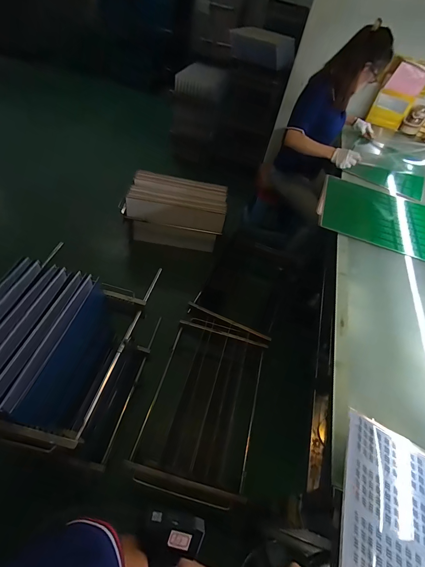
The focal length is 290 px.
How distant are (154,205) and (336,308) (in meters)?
1.346

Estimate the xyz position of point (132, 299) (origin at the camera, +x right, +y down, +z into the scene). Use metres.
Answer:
(-0.265, 0.051, 0.945)

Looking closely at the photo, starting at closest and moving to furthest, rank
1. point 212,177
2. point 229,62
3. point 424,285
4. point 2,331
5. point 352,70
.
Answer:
point 2,331
point 424,285
point 352,70
point 229,62
point 212,177

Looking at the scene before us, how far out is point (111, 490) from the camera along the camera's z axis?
35.71 inches

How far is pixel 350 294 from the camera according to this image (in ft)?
2.789

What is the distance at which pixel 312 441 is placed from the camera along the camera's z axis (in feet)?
2.261

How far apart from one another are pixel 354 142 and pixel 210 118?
4.053 ft

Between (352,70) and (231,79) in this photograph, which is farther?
(231,79)

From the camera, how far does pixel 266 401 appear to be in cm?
131.3

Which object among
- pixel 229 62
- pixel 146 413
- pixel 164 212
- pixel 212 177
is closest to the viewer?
pixel 146 413

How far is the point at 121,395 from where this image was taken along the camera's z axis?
3.588 ft

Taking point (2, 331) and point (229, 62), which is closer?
point (2, 331)

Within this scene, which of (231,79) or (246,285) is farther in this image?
(231,79)

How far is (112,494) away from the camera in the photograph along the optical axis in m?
0.905

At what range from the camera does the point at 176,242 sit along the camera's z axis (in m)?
1.890

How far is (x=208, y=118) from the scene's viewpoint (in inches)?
97.39

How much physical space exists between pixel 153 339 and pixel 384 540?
3.320 ft

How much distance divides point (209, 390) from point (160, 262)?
0.667m

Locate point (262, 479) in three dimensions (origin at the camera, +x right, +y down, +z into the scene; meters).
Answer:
(0.203, 0.792, 1.162)

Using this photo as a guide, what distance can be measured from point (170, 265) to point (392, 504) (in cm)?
117.9

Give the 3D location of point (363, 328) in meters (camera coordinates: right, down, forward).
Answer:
(0.408, 0.122, 0.773)

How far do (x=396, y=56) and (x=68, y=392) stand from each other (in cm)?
261.2

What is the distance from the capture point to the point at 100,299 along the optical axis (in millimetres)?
868
